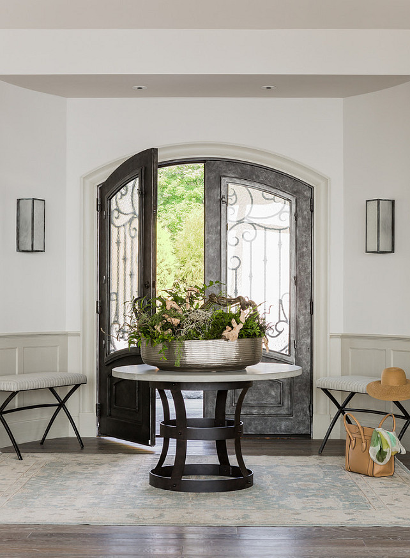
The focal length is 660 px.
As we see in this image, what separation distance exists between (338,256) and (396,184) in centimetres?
80

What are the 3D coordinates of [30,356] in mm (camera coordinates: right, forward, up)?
(-1529, 5770, -677)

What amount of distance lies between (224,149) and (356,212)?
1.30m

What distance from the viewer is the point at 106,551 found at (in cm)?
315

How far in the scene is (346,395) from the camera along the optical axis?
5.87 m

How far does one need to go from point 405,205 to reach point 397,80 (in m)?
1.03

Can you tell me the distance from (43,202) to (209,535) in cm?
341

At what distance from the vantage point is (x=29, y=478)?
4.43 metres

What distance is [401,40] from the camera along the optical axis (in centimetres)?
526

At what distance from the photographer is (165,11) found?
4.91 meters

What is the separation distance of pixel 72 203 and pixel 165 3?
2.00 meters

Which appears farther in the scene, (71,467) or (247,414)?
(247,414)

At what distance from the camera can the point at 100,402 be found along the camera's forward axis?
19.3 ft

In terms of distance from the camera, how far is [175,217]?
482 inches

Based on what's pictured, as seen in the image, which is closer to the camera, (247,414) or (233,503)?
(233,503)

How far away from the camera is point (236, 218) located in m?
6.02

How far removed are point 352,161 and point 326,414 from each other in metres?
2.27

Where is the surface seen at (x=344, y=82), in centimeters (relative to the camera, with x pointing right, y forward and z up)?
(116, 548, 164)

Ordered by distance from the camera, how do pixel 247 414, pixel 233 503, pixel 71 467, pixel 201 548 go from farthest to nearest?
pixel 247 414
pixel 71 467
pixel 233 503
pixel 201 548

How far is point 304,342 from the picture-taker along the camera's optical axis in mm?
5953

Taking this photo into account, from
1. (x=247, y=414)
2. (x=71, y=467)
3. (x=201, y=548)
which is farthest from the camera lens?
(x=247, y=414)

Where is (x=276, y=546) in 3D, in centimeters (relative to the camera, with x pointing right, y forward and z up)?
(35, 323, -131)

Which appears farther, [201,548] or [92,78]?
[92,78]
